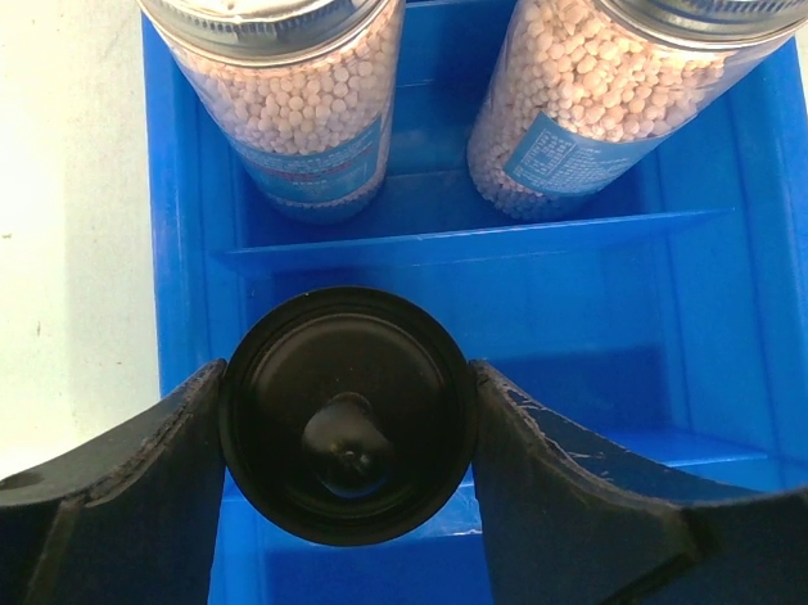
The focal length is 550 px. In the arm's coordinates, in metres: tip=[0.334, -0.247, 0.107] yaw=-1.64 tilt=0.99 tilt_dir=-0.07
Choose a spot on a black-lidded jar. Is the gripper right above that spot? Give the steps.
Black-lidded jar: at (347, 430)
Where the gripper would land: (351, 375)
Offset right in the image: about 0.000 m
Offset up in the image: about -0.010 m
Image right, in the arm's axes = (cos(yaw), sin(yaw)) = (cos(-1.64), sin(-1.64)) = (-0.069, -0.998)
Image up, in the arm's axes = (-sin(yaw), cos(yaw)) = (0.998, -0.069)
Move = offset right * image right + offset up * image up = 0.000 * (-0.069, -0.998) + (-0.010) * (0.998, -0.069) = (-0.010, 0.001) m
Goal = tip + move = (0.334, -0.247) + (-0.010, 0.001) = (0.324, -0.246) m
Length of the move = sqrt((-0.010)^2 + 0.001^2) = 0.010 m
Lined up (within 0.02 m)? 0.010 < 0.02, so yes
